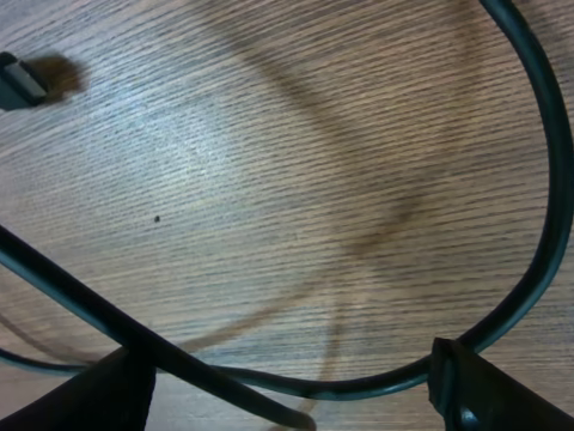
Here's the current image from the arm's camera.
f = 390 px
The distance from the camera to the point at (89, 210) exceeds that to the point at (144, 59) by 2.9 centimeters.
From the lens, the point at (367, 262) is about 15.0 centimeters away.
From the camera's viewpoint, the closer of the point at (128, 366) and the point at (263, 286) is the point at (128, 366).
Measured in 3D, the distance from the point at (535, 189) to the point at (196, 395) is 17.6 centimeters.
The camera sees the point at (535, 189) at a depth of 12.6 centimeters.
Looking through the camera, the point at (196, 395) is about 19.6 centimeters away.
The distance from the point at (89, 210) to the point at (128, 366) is 12.1 centimeters.
